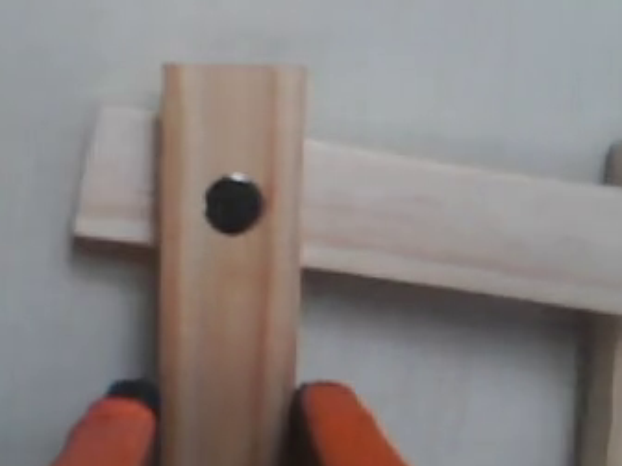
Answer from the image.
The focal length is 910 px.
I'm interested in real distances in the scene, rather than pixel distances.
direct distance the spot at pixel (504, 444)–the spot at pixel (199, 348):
67 millimetres
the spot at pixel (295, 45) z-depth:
131 millimetres
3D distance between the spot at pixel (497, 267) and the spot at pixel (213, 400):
50 millimetres
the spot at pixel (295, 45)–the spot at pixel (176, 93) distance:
26 millimetres
